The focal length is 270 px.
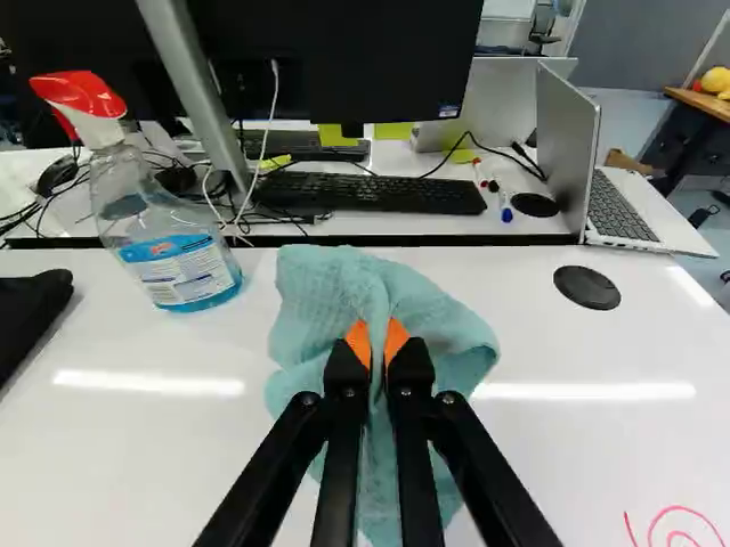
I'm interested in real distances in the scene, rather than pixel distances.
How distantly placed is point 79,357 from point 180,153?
0.39 m

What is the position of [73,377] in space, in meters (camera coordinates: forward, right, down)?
(0.301, -0.344, 0.108)

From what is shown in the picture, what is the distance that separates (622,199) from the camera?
1.755ft

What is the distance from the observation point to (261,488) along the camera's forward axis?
8.9cm

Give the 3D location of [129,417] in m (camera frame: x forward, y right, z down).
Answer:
(0.273, -0.251, 0.138)

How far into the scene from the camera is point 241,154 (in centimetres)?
46.5

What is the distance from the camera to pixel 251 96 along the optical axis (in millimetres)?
439

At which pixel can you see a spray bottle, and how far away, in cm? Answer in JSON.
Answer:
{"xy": [177, 251], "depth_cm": 30.7}

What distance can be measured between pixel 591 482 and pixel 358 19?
583 millimetres

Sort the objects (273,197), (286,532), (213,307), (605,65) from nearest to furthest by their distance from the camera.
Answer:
(286,532), (213,307), (273,197), (605,65)

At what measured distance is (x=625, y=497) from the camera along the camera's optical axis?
0.752 feet

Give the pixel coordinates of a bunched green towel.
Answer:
(449, 324)

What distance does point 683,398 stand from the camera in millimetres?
289

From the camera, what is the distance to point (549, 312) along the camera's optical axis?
1.222 ft

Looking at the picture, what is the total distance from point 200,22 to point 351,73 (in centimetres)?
20.4

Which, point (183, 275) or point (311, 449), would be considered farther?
point (183, 275)

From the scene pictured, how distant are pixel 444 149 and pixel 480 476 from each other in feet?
2.52

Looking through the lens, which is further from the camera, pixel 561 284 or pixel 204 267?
pixel 561 284

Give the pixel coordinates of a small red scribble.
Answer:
(676, 525)

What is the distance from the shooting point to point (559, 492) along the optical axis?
23.3cm
